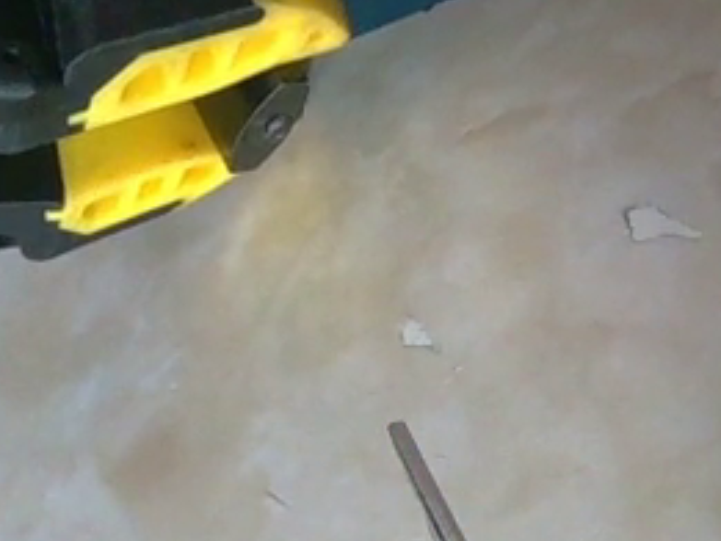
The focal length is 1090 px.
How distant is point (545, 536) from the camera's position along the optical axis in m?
0.170

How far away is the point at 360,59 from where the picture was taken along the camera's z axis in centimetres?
26.7

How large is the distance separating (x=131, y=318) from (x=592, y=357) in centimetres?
14.4

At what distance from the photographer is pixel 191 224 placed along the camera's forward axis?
28.7 cm

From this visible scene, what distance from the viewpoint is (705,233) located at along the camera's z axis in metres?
0.174

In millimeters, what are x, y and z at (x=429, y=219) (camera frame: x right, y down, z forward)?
(15, -10, 223)

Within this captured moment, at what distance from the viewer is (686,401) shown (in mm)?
163

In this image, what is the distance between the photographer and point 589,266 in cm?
18.8

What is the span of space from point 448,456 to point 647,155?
6.4cm

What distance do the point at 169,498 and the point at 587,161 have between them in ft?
0.380

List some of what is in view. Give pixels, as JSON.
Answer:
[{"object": "key", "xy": [454, 539]}]

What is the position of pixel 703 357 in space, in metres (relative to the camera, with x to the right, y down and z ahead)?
(0.053, 0.014, 0.164)

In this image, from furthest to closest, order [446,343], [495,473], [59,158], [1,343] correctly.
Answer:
[1,343] → [59,158] → [446,343] → [495,473]

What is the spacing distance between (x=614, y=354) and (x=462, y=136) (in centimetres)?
7.0

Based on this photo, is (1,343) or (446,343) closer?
(446,343)

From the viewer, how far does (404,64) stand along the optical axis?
0.253m

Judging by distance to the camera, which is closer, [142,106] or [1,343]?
[142,106]

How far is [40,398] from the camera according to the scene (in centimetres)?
29.9
